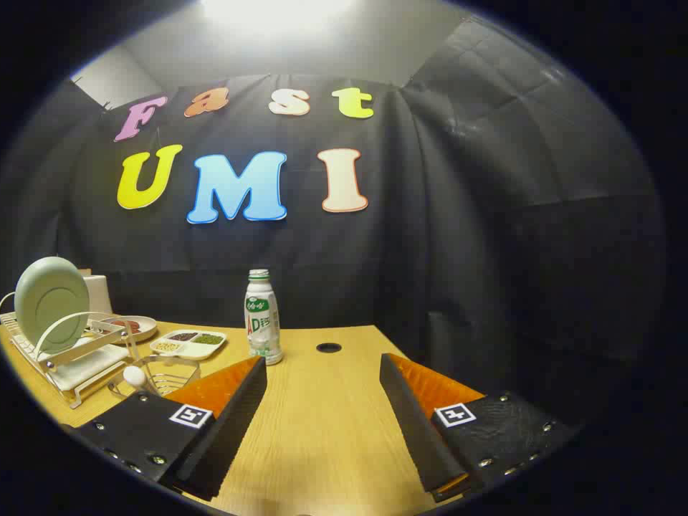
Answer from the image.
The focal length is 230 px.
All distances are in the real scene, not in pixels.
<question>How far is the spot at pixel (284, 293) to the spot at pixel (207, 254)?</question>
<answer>Roughly 11 inches.</answer>
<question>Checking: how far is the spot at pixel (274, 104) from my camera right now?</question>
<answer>The spot at pixel (274, 104) sits about 30 inches away.</answer>
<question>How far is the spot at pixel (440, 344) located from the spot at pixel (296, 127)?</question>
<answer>About 41 inches.</answer>
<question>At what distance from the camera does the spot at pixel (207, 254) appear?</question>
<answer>Roughly 26 inches from the viewpoint.</answer>
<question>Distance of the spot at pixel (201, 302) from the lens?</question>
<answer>The spot at pixel (201, 302) sits about 25 inches away.</answer>
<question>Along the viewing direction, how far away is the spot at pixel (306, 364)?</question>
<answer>It's 14 inches away.</answer>
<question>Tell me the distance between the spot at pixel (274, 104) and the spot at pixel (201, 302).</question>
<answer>Approximately 37 inches.</answer>
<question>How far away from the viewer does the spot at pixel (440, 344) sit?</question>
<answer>It's roughly 26 inches from the lens.</answer>
